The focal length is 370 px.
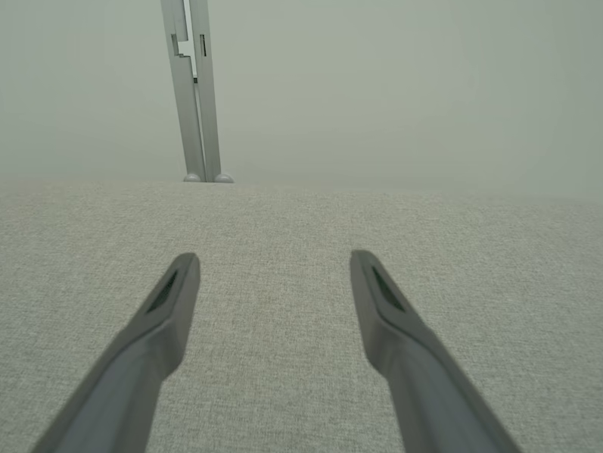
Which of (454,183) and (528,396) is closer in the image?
(528,396)

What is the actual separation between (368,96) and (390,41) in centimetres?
9.4

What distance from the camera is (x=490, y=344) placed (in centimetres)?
24.3

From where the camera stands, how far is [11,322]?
228 millimetres

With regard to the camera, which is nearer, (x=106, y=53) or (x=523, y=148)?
(x=106, y=53)

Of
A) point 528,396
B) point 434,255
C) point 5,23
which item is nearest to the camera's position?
point 528,396

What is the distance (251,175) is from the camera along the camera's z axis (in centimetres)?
77.2

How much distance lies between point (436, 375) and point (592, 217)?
443 mm

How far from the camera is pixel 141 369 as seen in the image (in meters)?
0.069

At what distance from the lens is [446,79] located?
68.5 cm

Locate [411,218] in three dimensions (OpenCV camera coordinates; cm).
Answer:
(10.7, -0.7, 38.0)

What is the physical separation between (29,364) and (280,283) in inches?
6.64

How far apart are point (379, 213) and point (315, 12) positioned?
419 mm

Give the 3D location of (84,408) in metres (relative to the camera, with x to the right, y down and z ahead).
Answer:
(-0.037, 0.031, 0.058)

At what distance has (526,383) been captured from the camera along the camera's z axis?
0.724ft

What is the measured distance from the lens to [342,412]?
0.196 metres

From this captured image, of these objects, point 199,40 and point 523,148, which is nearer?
point 199,40

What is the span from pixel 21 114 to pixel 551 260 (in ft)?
2.956

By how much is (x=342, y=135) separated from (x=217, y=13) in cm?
30.9

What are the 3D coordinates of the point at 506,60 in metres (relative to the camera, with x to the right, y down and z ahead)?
(0.347, -0.281, 0.671)

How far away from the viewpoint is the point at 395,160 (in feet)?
2.494

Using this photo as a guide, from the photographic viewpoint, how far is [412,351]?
0.076m

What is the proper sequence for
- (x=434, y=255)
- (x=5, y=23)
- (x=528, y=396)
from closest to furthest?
1. (x=528, y=396)
2. (x=434, y=255)
3. (x=5, y=23)
